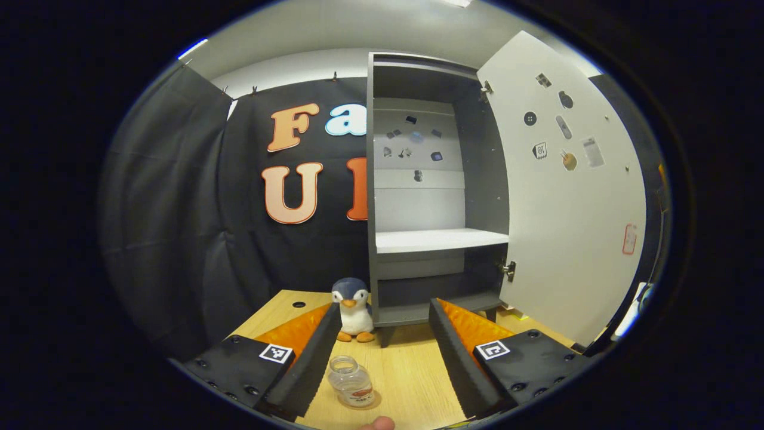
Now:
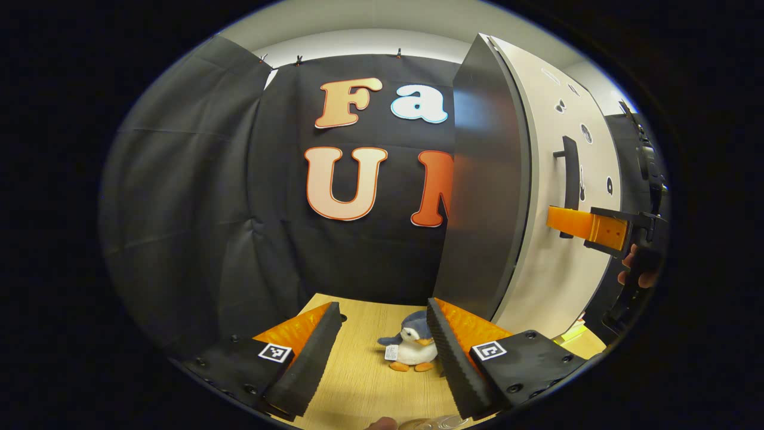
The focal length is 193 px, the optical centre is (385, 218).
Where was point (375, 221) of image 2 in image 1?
[319, 221]
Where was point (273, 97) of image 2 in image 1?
[234, 126]
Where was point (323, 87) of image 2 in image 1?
[273, 116]
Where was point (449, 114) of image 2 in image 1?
[370, 126]
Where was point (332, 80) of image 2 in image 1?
[280, 109]
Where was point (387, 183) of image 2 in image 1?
[324, 189]
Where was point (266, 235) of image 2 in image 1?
[237, 242]
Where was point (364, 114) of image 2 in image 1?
[305, 136]
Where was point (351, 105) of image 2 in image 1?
[294, 130]
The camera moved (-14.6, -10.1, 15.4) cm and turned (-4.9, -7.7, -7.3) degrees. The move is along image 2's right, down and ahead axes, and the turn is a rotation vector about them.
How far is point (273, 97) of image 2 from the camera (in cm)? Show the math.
In image 1: (234, 126)
Lens distortion: too large to triangulate
Depth by eye ≈ 63.6 cm
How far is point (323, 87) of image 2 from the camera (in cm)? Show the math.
In image 1: (273, 116)
Lens distortion: too large to triangulate
Depth by eye ≈ 67.3 cm
